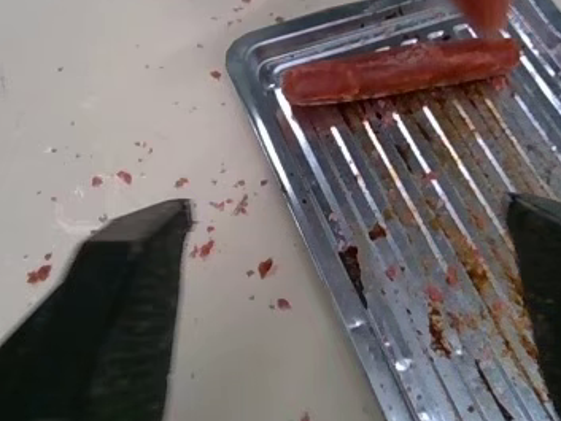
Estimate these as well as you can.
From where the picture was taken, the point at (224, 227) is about 21.2 centimeters away.
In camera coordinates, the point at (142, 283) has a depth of 7.8 centimeters.
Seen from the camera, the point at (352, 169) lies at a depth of 21.7 centimeters.
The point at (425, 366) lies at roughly 18.6 centimeters from the camera.
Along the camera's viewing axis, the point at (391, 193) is 21.3 centimeters out.
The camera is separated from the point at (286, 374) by 19.0 centimeters.
